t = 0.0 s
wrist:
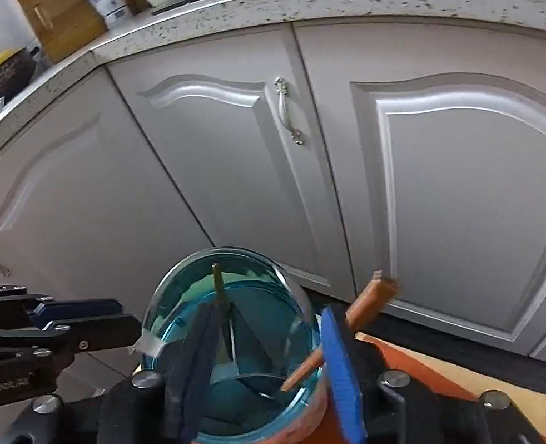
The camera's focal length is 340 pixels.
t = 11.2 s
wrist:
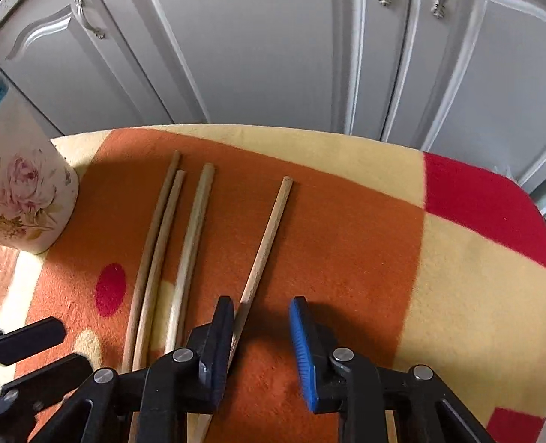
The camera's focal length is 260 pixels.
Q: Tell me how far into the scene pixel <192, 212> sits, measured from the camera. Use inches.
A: Around 6.0 in.
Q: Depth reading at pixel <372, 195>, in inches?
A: Roughly 5.7 in from the viewpoint.
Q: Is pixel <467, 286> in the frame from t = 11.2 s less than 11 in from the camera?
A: yes
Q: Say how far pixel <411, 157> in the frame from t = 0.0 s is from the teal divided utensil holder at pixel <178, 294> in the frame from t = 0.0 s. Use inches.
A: About 13.0 in.
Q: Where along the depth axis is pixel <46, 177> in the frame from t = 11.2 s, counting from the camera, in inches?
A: Approximately 5.5 in.
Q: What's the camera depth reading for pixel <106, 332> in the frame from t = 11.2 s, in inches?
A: Maybe 5.1 in.
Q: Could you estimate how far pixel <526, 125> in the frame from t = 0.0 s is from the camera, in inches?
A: Close to 11.1 in.
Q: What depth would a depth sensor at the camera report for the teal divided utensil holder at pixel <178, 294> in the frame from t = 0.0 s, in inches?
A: 9.1 in or so.
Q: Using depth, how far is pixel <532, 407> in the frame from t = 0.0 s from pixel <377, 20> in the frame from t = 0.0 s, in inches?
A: Roughly 15.3 in.
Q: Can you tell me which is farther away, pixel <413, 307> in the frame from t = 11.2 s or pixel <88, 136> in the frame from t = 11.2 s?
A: Pixel <88, 136> in the frame from t = 11.2 s is farther.
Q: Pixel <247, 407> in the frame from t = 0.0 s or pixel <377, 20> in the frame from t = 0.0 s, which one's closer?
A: Pixel <247, 407> in the frame from t = 0.0 s sits closer.
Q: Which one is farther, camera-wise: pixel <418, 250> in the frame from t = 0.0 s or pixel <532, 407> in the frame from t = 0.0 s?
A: Pixel <418, 250> in the frame from t = 0.0 s is farther.
